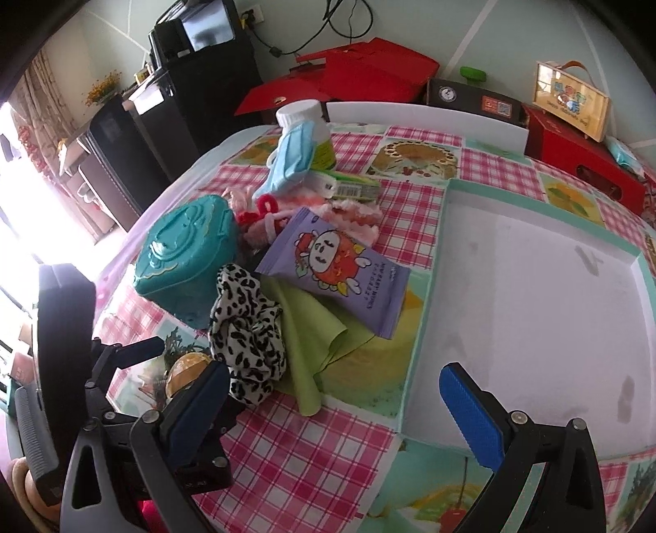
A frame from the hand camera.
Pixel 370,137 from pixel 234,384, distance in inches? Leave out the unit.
15.1

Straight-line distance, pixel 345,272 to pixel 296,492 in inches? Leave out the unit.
6.0

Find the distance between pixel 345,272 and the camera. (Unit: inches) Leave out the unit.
6.7

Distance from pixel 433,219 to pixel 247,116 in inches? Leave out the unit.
28.3

